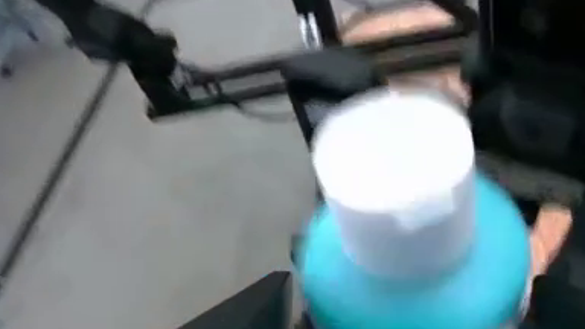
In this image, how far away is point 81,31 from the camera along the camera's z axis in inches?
26.91

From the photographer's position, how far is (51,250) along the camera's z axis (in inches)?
79.59

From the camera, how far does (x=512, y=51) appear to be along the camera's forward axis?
15.2 centimetres

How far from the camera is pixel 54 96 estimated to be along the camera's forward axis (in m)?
2.89

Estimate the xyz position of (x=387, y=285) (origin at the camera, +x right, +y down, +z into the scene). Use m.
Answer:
(0.018, 0.023, 0.091)

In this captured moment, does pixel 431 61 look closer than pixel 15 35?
Yes

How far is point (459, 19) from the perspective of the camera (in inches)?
23.71

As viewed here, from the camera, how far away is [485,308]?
0.09 metres

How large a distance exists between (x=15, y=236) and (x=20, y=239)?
3.5 cm

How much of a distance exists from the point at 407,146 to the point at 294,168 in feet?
5.87

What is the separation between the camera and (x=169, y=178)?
206.9cm

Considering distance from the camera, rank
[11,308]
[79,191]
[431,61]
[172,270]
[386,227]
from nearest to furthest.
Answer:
[386,227], [431,61], [172,270], [11,308], [79,191]

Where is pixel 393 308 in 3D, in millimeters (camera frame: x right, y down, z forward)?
(19, 27, 90)

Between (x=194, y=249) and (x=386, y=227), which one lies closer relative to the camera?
(x=386, y=227)

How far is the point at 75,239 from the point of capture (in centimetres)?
201.5

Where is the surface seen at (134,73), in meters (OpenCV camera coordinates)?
(-0.207, -0.119, 0.712)

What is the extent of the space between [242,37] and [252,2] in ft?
1.16

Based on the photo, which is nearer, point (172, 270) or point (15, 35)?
point (172, 270)

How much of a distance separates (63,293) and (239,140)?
84.9 centimetres

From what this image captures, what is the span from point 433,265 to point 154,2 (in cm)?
352.6

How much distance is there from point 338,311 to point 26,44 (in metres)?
3.85

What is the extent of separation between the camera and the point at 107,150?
236.5cm

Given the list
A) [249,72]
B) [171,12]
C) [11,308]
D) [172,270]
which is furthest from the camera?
[171,12]
